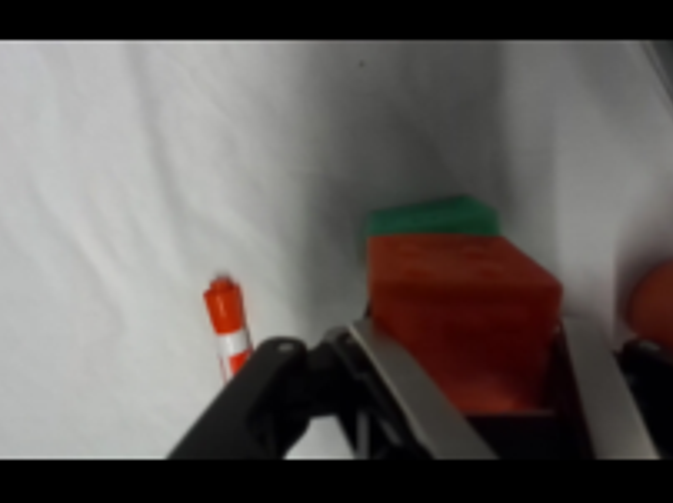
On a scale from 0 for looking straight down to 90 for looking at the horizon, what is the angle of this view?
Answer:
14 degrees
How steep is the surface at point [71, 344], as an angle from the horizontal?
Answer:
0 degrees
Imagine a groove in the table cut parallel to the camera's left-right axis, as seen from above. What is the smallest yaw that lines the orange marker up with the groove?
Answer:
80 degrees
